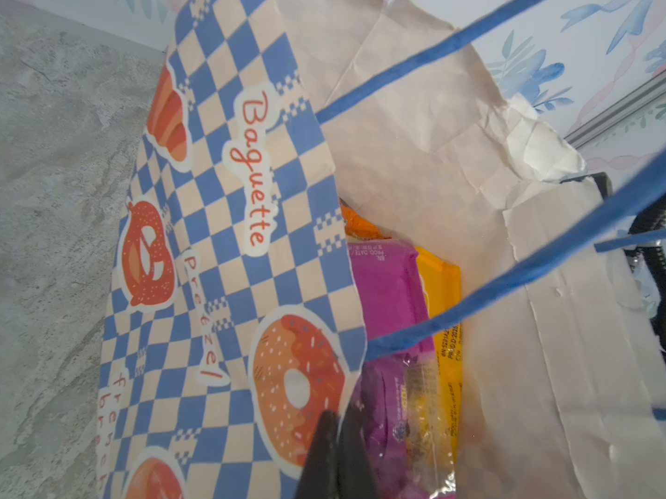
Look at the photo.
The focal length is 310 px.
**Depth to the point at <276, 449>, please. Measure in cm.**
10.8

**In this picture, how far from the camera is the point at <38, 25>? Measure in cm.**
33.8

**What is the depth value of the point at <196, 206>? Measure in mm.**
139

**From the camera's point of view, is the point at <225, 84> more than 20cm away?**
No

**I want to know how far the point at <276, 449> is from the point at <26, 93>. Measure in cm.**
39.7

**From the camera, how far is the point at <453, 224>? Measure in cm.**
24.2

